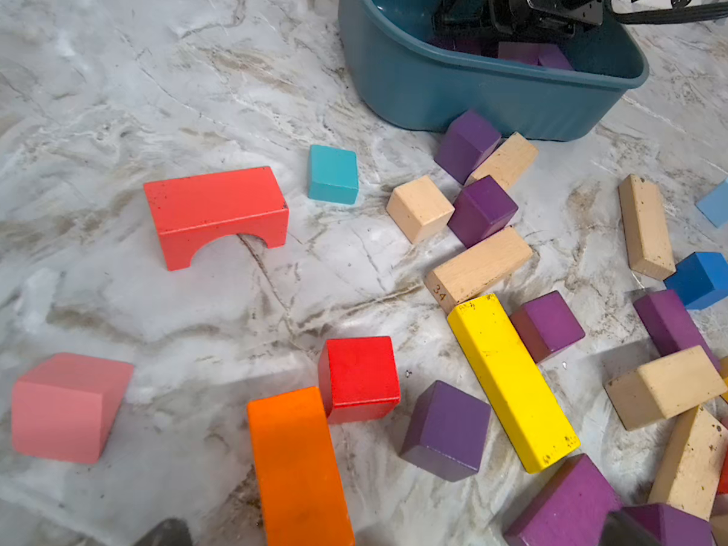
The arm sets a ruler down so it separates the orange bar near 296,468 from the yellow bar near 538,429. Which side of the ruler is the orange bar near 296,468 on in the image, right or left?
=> left
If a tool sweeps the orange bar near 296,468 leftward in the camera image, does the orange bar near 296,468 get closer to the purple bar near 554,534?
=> no
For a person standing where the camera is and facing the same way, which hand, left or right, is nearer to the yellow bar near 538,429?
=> right
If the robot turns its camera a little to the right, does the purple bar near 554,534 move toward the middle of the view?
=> yes
